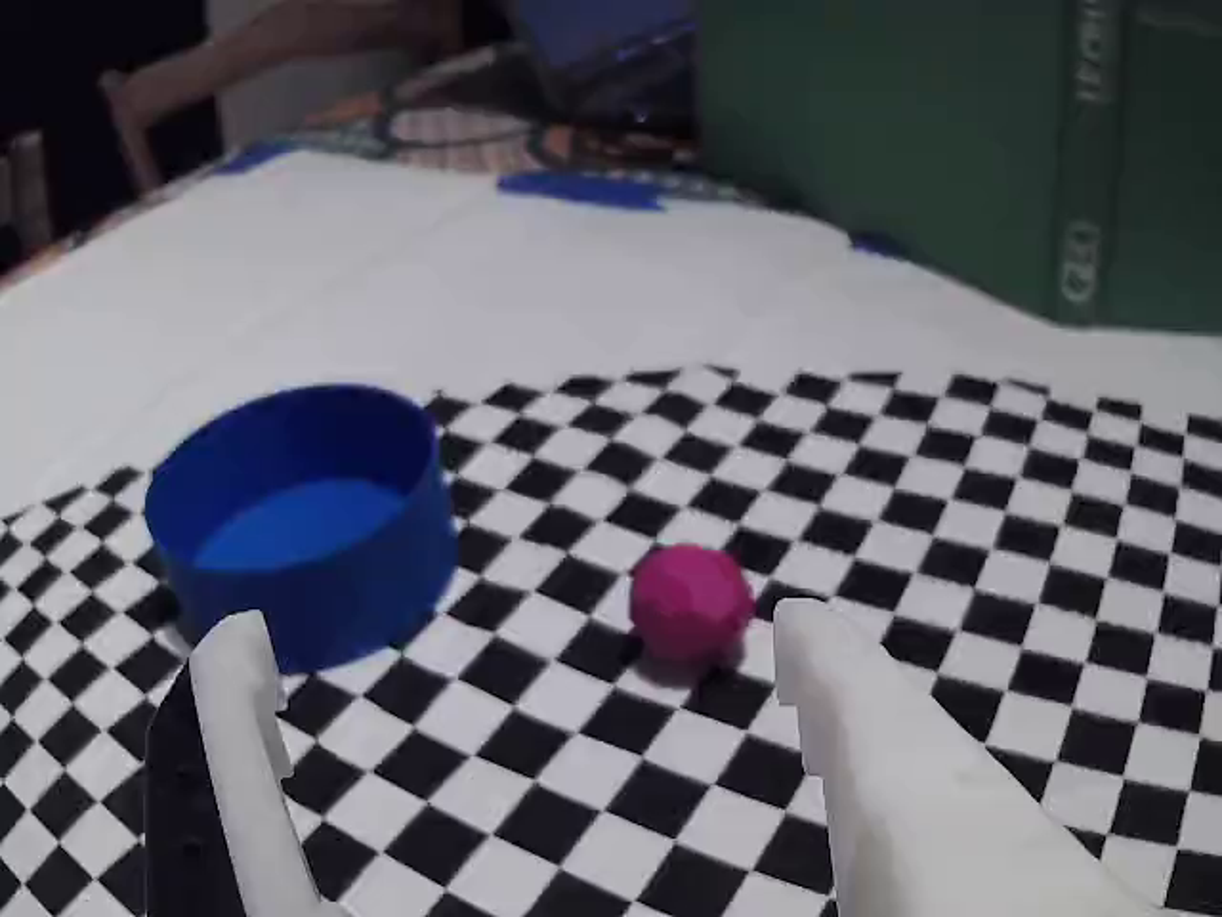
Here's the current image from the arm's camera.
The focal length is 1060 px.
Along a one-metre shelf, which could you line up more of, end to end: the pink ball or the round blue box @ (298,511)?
The pink ball.
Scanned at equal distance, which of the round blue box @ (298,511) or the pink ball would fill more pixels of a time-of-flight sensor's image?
The round blue box.
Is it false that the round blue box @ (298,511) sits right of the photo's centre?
Yes.
